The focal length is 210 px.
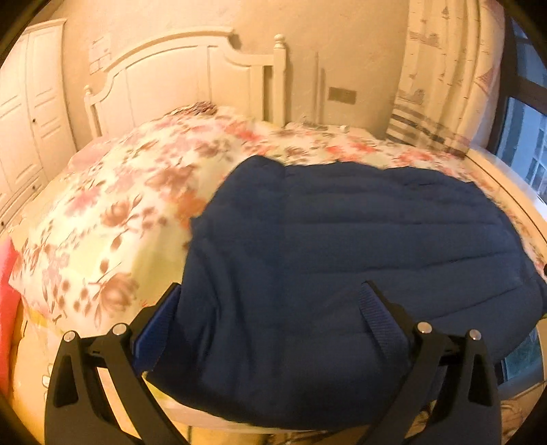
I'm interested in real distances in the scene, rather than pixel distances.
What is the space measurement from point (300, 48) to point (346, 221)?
1.170 m

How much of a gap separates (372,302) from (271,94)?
1201 mm

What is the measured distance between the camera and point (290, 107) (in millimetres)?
1094

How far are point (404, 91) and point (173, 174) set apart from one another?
109.5 centimetres

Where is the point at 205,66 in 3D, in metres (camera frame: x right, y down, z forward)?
(-0.373, -0.882, 0.892)

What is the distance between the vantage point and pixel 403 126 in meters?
0.824

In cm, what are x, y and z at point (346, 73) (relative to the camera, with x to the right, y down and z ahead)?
(42.5, -86.0, 92.2)

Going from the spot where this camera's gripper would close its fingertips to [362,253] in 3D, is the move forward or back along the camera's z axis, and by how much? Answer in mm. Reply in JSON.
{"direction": "forward", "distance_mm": 28}

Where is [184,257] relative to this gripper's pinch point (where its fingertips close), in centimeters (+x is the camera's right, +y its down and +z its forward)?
(-9.6, 0.1, 8.4)

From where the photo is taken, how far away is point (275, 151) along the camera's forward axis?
43.1 cm

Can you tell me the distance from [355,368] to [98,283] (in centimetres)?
22.9

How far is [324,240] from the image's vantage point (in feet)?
0.561

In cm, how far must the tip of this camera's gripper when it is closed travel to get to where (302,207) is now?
9.2

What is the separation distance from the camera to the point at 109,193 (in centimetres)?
23.9

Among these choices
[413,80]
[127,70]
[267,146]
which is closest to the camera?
[267,146]

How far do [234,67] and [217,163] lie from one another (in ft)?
3.080

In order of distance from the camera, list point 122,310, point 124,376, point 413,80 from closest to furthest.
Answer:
point 124,376 < point 122,310 < point 413,80

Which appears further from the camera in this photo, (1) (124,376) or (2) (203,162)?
(2) (203,162)

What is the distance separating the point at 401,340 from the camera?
0.062m

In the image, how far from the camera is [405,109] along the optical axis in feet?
2.543

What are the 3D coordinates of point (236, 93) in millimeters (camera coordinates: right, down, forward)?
(-199, -733, 1012)

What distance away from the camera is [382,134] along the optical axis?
113.1cm

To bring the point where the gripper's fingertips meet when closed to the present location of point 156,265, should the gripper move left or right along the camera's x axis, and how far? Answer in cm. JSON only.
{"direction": "left", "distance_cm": 11.7}

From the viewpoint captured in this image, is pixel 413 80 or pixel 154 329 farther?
pixel 413 80

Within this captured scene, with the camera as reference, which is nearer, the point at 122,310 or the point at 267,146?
the point at 122,310

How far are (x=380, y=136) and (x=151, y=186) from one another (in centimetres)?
133.7

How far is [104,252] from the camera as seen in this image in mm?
176
